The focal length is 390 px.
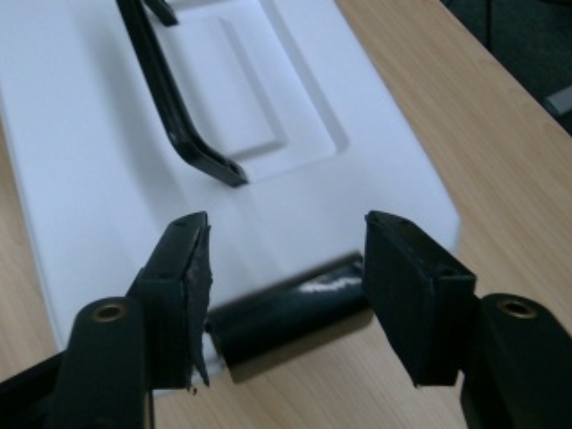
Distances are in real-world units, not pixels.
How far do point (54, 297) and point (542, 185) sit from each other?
392 millimetres

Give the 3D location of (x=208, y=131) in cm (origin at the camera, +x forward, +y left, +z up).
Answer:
(17.3, 3.5, 3.8)

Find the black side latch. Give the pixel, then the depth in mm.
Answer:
(283,317), 150 mm

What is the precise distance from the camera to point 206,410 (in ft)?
0.86

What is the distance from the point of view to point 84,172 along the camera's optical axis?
157mm

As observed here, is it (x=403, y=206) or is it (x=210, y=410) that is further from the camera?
(x=210, y=410)

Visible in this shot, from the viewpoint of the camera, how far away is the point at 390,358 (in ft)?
0.96

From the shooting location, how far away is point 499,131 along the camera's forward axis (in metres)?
0.38

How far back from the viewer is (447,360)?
7.6 centimetres

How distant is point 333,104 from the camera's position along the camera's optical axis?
0.610 ft

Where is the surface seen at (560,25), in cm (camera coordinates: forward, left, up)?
(136.6, -91.2, 63.1)

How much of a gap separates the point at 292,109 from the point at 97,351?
0.495ft

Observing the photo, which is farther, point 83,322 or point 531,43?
point 531,43

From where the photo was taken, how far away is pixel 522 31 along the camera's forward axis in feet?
4.38

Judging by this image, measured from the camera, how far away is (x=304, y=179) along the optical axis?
17.1 cm

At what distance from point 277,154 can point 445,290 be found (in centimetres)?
11.6

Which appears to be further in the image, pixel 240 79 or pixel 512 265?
pixel 512 265

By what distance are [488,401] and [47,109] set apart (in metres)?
0.19
